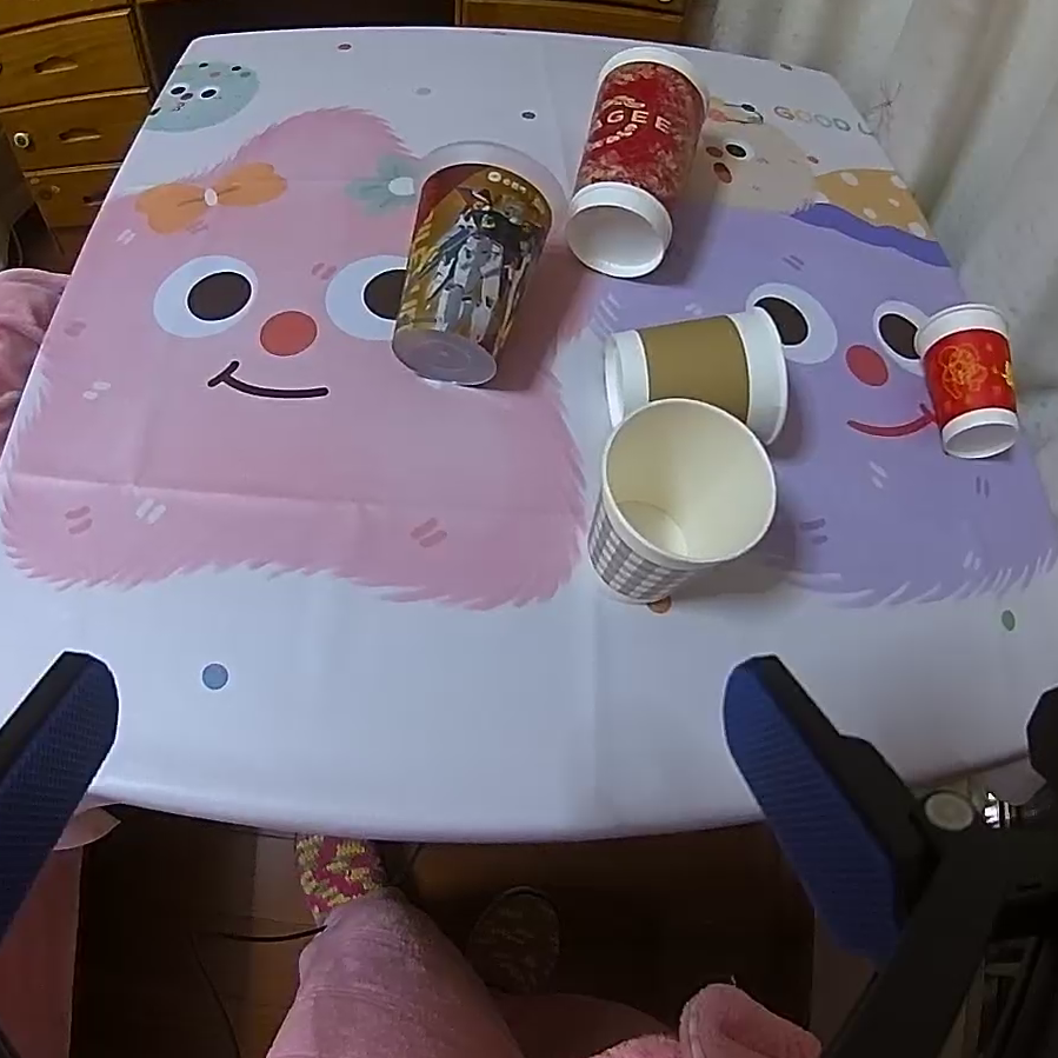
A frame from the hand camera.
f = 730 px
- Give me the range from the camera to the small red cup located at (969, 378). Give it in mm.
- 345 mm.
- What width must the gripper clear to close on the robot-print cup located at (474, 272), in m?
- 0.064 m.
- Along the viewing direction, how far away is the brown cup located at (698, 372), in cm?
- 33.9 cm.
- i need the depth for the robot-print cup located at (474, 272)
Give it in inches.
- 14.2 in.
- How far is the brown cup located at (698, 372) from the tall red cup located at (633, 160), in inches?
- 6.0 in.
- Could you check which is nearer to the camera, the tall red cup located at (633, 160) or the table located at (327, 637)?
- The table.
